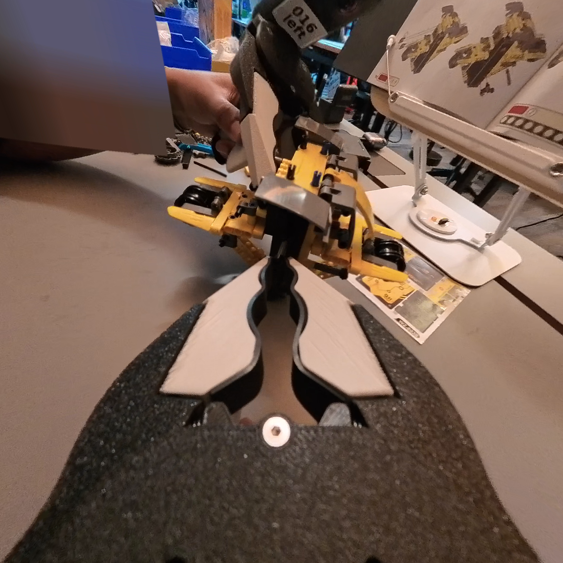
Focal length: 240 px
Let me check the distance from the surface at (421, 55) to the surface at (405, 121). [centimeters] Round it.
Looks like 7 cm.
how far away is the surface at (37, 333) from the surface at (283, 223)
[centimeters] Round it.
The distance is about 20 cm.
So how far away from us is the surface at (258, 257) in this picture? [centimeters] Round it.
About 21 cm.
Checking: how far is the surface at (380, 72) from my camera right now? [centimeters] Round it.
Roughly 32 cm.
Between the surface at (547, 273) and the surface at (380, 72), what's the distance? [centimeters] Round it.
Best guess: 37 cm.
What is the depth separation between the surface at (421, 55) and the surface at (547, 273), the farther of the two? [centimeters] Round it.
Something like 7 cm.
Farther one, the surface at (405, 121) or the surface at (283, 223)?
The surface at (405, 121) is the farther one.
